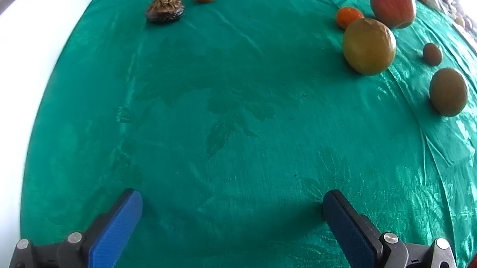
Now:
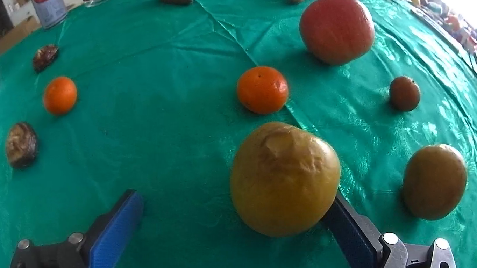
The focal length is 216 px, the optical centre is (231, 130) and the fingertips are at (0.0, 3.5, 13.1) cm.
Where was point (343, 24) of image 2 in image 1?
[397, 0]
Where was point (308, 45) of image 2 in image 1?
[375, 11]
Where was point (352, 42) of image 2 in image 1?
[402, 12]
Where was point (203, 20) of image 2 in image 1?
out of view
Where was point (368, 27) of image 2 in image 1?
[413, 8]
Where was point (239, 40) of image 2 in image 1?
out of view
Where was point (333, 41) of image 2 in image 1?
[390, 9]
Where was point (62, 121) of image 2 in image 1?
[205, 6]
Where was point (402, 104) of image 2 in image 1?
[430, 61]
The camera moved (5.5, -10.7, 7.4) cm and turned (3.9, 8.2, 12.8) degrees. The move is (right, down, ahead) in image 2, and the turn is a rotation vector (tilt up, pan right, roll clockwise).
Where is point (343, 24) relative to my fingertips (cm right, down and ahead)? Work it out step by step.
Same point in image 1: (397, 0)
Lens distortion: too large to triangulate
Estimated depth ≈ 13.6 cm
Right of the camera ≈ 8.7 cm
Down from the camera ≈ -8.2 cm
Offset = (right, down, depth) − fingertips = (8.7, -8.2, 13.6) − (0.0, 3.5, 13.1) = (8.7, -11.7, 0.5) cm
Between the fingers? no
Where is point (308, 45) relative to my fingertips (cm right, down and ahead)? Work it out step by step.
Same point in image 1: (375, 11)
Lens distortion: too large to triangulate
Estimated depth ≈ 16.7 cm
Right of the camera ≈ 6.6 cm
Down from the camera ≈ -7.3 cm
Offset = (right, down, depth) − fingertips = (6.6, -7.3, 16.7) − (0.0, 3.5, 13.1) = (6.6, -10.8, 3.6) cm
Between the fingers? no
